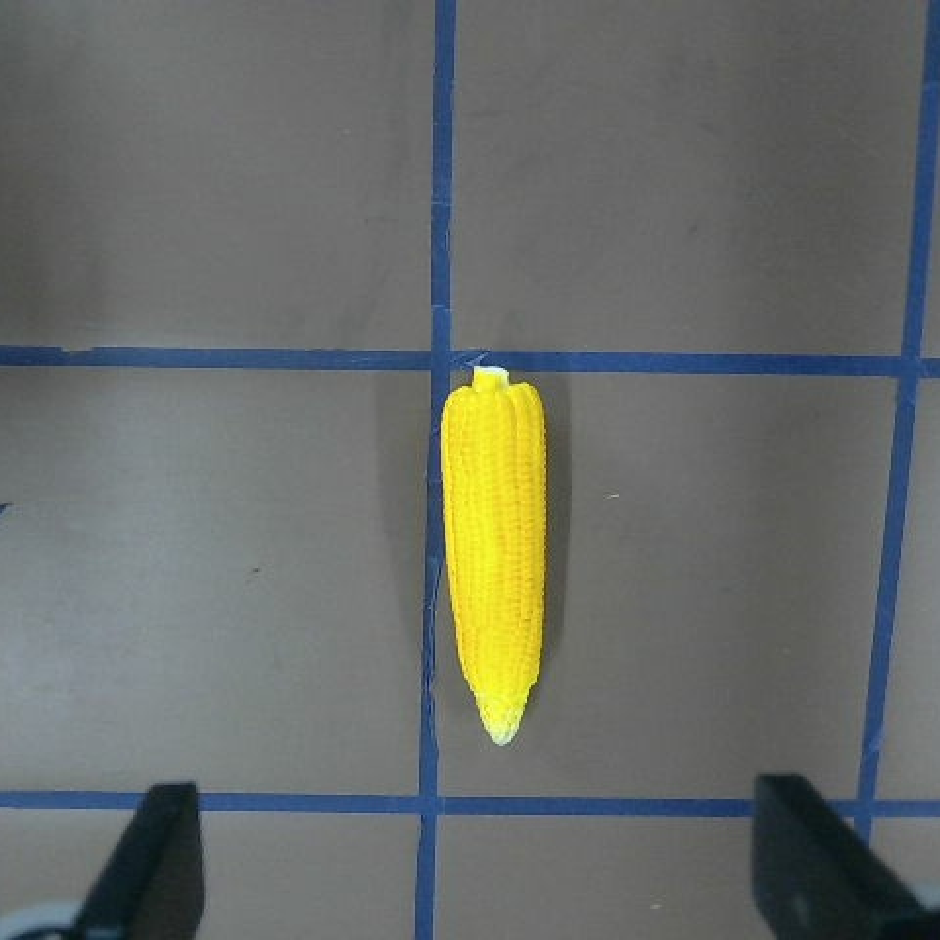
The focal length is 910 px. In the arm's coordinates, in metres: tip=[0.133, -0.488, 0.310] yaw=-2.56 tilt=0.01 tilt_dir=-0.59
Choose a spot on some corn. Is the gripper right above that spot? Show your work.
Corn: pixel (496, 559)
Going straight down, the gripper lands at: (432, 533)
Gap right in the picture ≈ 0.029 m
Gap up in the picture ≈ -0.006 m
Picture right, in the arm's axes = (cos(yaw), sin(yaw)) = (cos(-2.56), sin(-2.56)) = (-0.836, -0.549)
Picture up, in the arm's axes = (-sin(yaw), cos(yaw)) = (0.549, -0.836)
Move = gap right * picture right + gap up * picture up = 0.029 * (-0.836, -0.549) + (-0.006) * (0.549, -0.836) = (-0.028, -0.011) m
Goal = tip + move = (0.133, -0.488) + (-0.028, -0.011) = (0.105, -0.499) m
Length of the move = sqrt((-0.028)^2 + (-0.011)^2) = 0.030 m
Lined up (within 0.02 m)? 0.030 >= 0.02, so no
